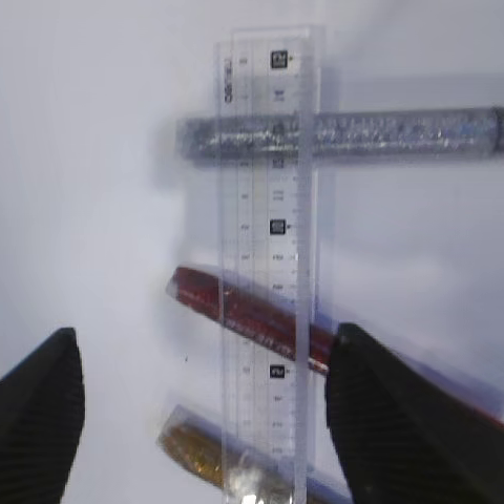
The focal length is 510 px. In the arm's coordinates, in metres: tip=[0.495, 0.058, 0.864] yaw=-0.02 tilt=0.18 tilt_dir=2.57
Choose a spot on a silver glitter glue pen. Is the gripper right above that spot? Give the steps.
Silver glitter glue pen: pixel (476, 131)
Spot straight below the gripper: (226, 244)
Gap right in the picture ~ 0.074 m
Gap up in the picture ~ 0.041 m
Picture right, in the arm's axes = (cos(yaw), sin(yaw)) = (cos(-0.02), sin(-0.02)) = (1.000, -0.020)
Picture up, in the arm's axes = (-sin(yaw), cos(yaw)) = (0.020, 1.000)
Move = gap right * picture right + gap up * picture up = 0.074 * (1.000, -0.020) + 0.041 * (0.020, 1.000) = (0.075, 0.040) m
New position = tip + move = (0.495, 0.058) + (0.075, 0.040) = (0.570, 0.098) m
Length of the move = sqrt(0.075**2 + 0.040**2) = 0.085 m
Lined up (within 0.02 m)? 0.085 >= 0.02, so no
